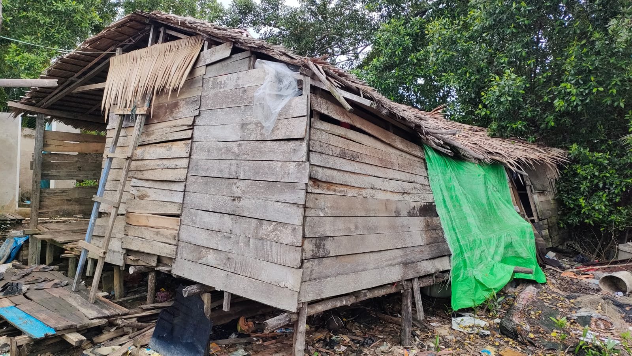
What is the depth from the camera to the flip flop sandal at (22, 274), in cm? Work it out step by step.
Opposite edges: (10, 280), (31, 268)
Actual size across the line of sight ≈ 40.3 cm
Size in pixels = √((31 - 10)² + (280 - 268)²) = 24 px
Focal length ≈ 370 px
Depth = focal length · actual size / size in pixels = 370 · 40.3 / 24 = 621.3 cm
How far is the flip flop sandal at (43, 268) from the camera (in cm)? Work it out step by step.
Opposite edges: (33, 267), (55, 268)
Actual size across the line of sight ≈ 38.1 cm
Size in pixels = √((55 - 33)² + (268 - 267)²) = 22 px
Depth = focal length · actual size / size in pixels = 370 · 38.1 / 22 = 640.8 cm
